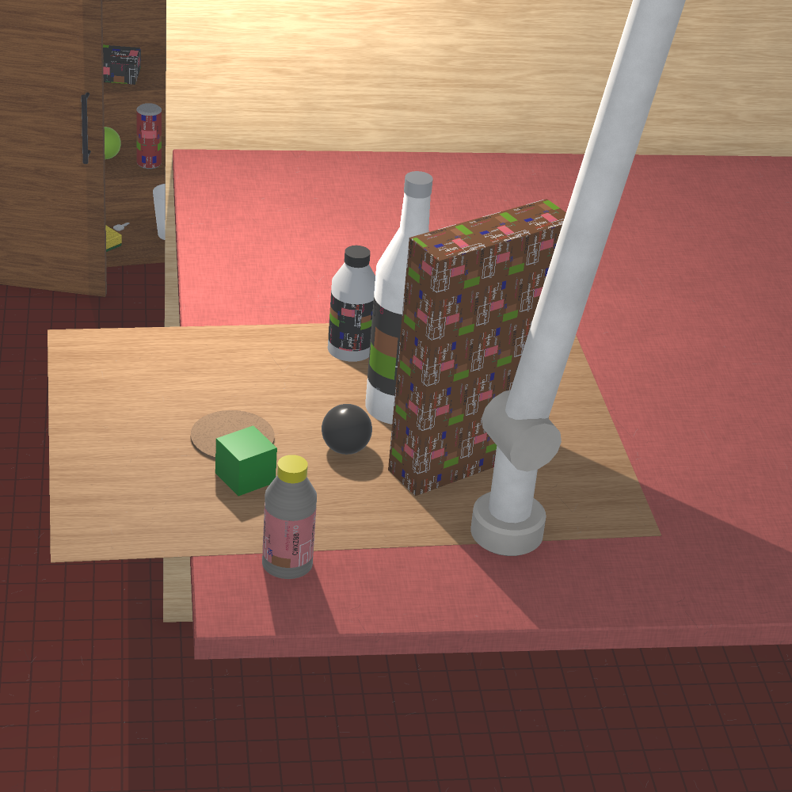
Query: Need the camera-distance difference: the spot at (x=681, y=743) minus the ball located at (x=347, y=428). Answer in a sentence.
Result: The additional distance from the camera to the spot at (x=681, y=743), beyond the ball located at (x=347, y=428), is 97 centimeters.
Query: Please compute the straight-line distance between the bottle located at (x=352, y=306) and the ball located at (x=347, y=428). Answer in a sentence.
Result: Between the bottle located at (x=352, y=306) and the ball located at (x=347, y=428), the distance is 20 centimeters.
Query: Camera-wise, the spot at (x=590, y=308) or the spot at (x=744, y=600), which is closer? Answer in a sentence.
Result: In the comparison between the spot at (x=590, y=308) and the spot at (x=744, y=600), the closer to the camera is the spot at (x=744, y=600).
